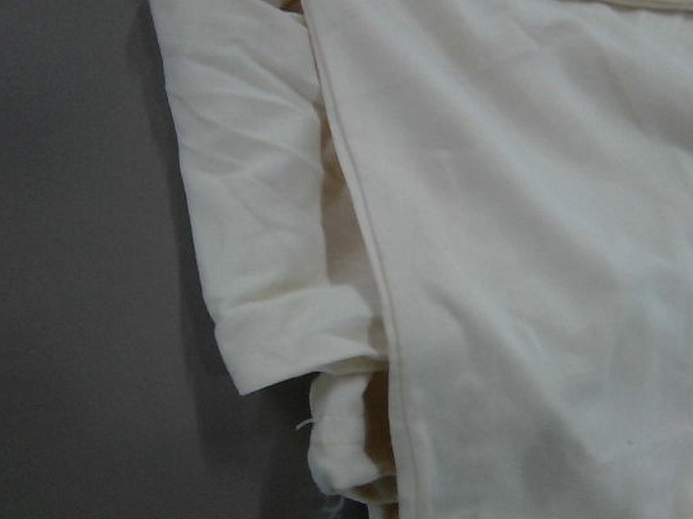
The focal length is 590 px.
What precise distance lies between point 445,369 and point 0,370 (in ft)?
0.40

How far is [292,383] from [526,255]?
79 millimetres

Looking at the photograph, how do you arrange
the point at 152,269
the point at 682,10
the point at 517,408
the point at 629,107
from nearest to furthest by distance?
1. the point at 517,408
2. the point at 152,269
3. the point at 629,107
4. the point at 682,10

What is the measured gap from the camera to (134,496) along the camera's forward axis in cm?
16.6

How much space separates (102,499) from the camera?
0.541 ft

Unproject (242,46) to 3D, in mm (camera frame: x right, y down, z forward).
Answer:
(-31, -63, 177)

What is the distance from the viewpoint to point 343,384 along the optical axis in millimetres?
157

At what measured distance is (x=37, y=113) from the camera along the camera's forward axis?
0.18m

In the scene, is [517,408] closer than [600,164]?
Yes

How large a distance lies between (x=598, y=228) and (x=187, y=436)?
0.14 meters

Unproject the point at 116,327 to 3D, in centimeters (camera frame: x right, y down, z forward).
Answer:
(-6.7, 2.0, 17.4)

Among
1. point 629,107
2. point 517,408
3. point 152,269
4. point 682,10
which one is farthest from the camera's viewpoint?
point 682,10

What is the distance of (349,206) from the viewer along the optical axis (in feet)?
0.60

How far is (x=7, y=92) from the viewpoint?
18.2 cm

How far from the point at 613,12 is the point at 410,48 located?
0.09 metres

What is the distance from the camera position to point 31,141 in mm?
180

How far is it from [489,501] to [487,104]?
124 mm

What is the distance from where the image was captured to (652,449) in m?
0.19

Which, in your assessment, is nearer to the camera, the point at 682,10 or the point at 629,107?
the point at 629,107

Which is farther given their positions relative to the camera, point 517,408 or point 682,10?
point 682,10

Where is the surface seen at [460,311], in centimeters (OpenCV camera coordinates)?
(3.0, 1.4, 15.7)

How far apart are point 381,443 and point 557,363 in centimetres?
5.4

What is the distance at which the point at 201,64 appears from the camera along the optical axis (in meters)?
0.17
